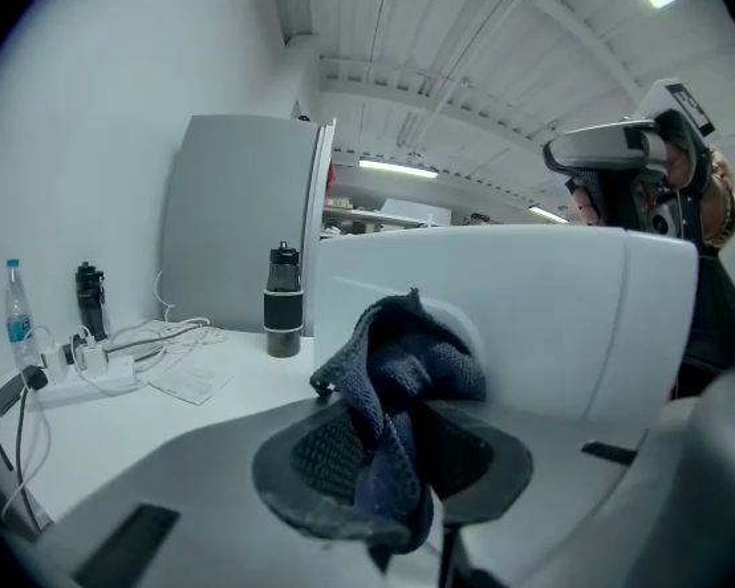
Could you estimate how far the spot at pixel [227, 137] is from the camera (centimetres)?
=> Around 50.9 centimetres.
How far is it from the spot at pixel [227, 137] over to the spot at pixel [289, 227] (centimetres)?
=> Around 40.5 centimetres.
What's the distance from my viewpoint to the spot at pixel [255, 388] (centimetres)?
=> Around 32.6 centimetres.
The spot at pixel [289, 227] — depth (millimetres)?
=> Around 626 millimetres.
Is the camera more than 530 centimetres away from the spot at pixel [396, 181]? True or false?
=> False.
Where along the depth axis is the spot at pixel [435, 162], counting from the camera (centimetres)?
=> Around 292.1 centimetres.
